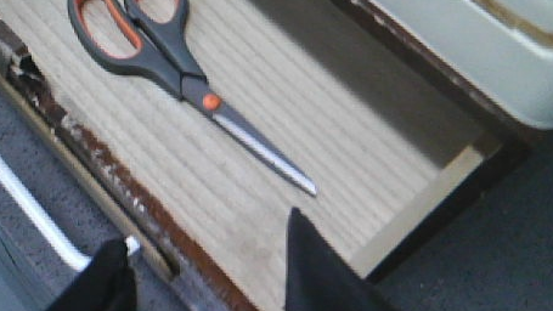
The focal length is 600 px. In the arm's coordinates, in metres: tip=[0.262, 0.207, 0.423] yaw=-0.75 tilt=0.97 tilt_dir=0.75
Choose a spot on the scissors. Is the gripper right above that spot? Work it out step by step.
Scissors: pixel (162, 57)
Going straight down, the gripper lands: below the picture
Offset right in the picture ≈ -0.012 m
Offset up in the picture ≈ 0.195 m
Picture right, in the arm's axes = (cos(yaw), sin(yaw)) = (cos(-0.75), sin(-0.75)) = (0.732, -0.682)
Picture up, in the arm's axes = (-sin(yaw), cos(yaw)) = (0.682, 0.732)
Move = offset right × picture right + offset up × picture up = -0.012 × (0.732, -0.682) + 0.195 × (0.682, 0.732) = (0.124, 0.151) m
Goal = tip + move = (0.262, 0.207) + (0.124, 0.151) = (0.386, 0.358) m
Distance to move = √(0.124² + 0.151²) = 0.195 m
Lined up (within 0.02 m)? 0.195 ≥ 0.02, so no
